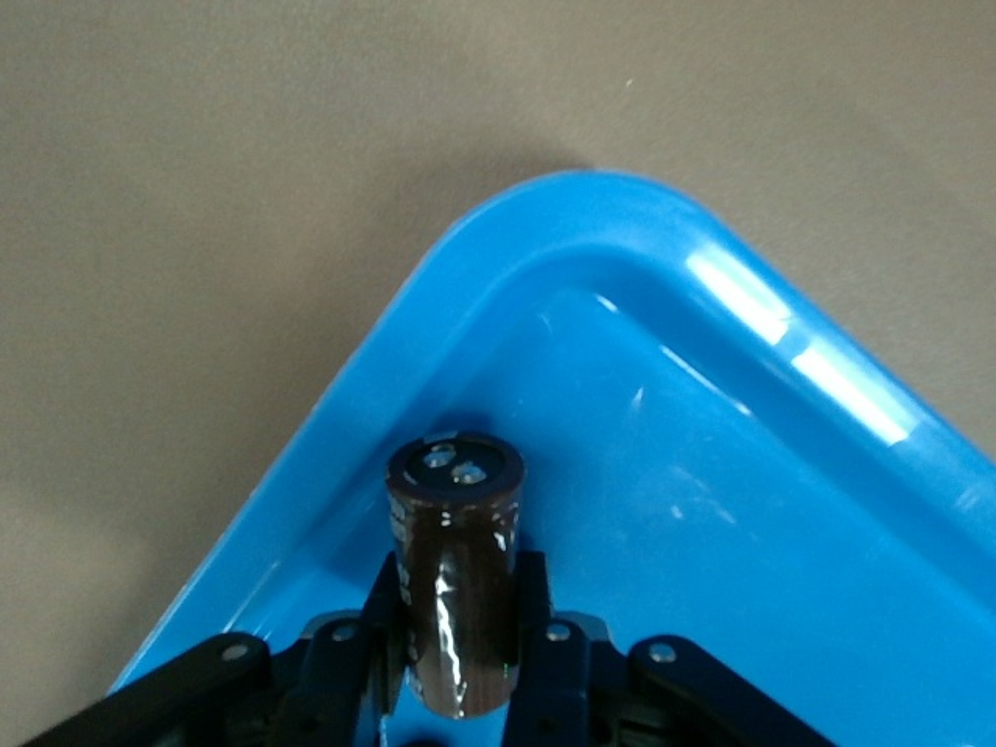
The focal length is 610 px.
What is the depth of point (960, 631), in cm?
16.2
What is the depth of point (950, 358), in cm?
14.3
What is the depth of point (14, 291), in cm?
14.0
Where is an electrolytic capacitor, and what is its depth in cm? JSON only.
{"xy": [455, 578], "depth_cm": 11.9}
